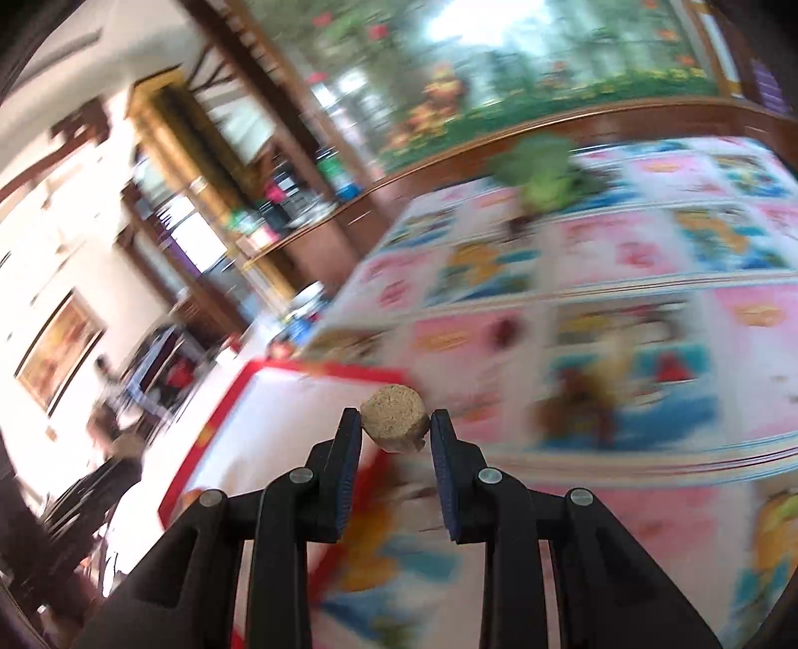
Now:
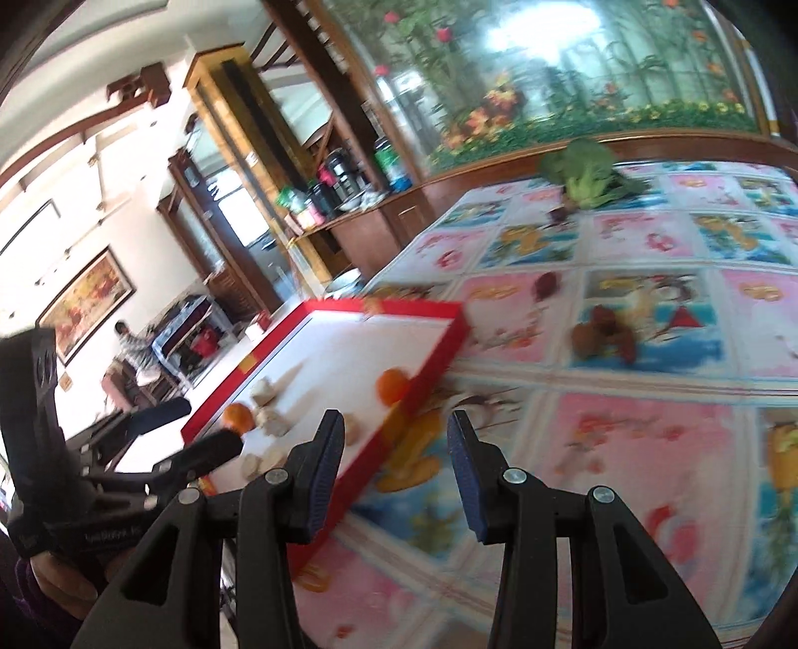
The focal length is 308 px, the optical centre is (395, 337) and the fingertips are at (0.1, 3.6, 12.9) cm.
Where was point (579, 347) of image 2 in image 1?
[544, 421]
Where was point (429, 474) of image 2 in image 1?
[385, 576]
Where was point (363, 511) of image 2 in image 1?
[332, 609]
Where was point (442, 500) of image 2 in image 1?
[399, 604]
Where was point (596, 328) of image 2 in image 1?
[565, 391]
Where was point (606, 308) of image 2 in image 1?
[577, 361]
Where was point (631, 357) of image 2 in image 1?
[607, 432]
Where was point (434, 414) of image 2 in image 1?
[384, 510]
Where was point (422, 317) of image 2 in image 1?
[365, 381]
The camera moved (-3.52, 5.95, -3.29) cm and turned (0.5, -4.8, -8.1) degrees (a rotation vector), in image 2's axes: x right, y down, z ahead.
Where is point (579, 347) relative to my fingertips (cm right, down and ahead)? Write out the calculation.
In image 1: (544, 421)
Lens distortion: too large to triangulate
Depth ~ 18.6 cm
Right of the camera ~ 12.7 cm
Down from the camera ~ 0.7 cm
From the fingertips = (right, down, depth) - fingertips = (12.7, 0.7, 18.6) - (0.1, 3.6, 12.9) = (12.6, -2.9, 5.7) cm
Would closing now pinch that exact spot? no
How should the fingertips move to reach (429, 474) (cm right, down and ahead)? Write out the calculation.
In image 1: (385, 576)
Lens distortion: too large to triangulate
Depth ~ 17.8 cm
Right of the camera ~ 2.1 cm
Down from the camera ~ 8.5 cm
From the fingertips = (right, down, depth) - fingertips = (2.1, 8.5, 17.8) - (0.1, 3.6, 12.9) = (2.0, 4.9, 4.9) cm
Would closing now pinch that exact spot? no
